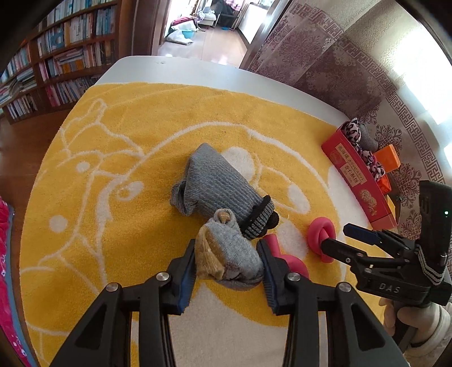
In the photo, the cloth at (226, 259) appears, relative to the red box at (338, 149), more to the left.
Vertical direction of the red box at (338, 149) from the yellow towel at (101, 221) in the frame: up
toward the yellow towel at (101, 221), the camera-relative depth direction for the red box at (338, 149): closer
Shifting the yellow towel at (101, 221) onto where the cloth at (226, 259) is means going, along the camera's axes, 12.6 centimeters to the right, 0.9 centimeters down and 5.2 centimeters back.
